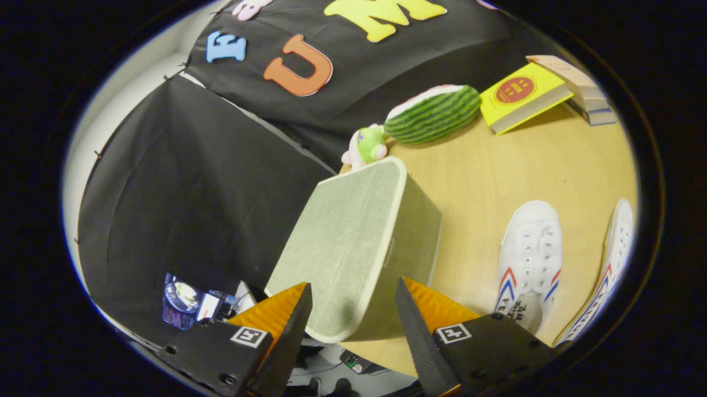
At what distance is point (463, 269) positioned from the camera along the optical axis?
23.9cm

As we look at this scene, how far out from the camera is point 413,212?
0.23 meters

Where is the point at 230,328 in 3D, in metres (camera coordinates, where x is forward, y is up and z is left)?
(0.057, -0.066, 0.056)

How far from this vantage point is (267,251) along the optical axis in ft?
3.27

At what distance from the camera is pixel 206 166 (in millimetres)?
810

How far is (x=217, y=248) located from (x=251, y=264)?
0.23 meters

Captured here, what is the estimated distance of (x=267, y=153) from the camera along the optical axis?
0.96 meters

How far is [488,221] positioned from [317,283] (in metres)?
0.27

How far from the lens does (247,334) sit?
55 millimetres

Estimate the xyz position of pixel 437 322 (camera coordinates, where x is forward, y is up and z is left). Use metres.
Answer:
(0.075, -0.071, -0.043)

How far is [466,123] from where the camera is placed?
396 mm

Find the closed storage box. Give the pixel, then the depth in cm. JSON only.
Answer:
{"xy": [356, 245], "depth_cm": 19.6}

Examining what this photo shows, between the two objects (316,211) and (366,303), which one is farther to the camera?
(316,211)

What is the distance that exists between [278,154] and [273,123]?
8.76 inches

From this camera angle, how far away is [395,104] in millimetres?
667

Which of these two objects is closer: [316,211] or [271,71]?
[316,211]

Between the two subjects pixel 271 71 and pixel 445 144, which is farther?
pixel 271 71

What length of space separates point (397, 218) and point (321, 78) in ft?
2.51
